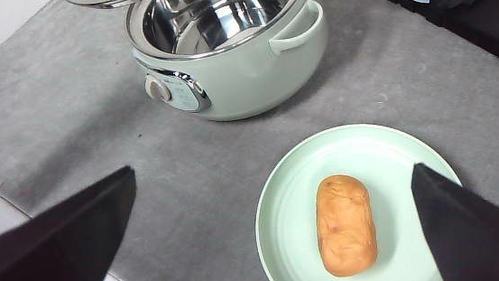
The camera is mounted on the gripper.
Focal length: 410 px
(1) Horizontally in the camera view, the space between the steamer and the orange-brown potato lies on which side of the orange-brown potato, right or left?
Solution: left
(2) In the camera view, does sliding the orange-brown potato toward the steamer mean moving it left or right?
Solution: left
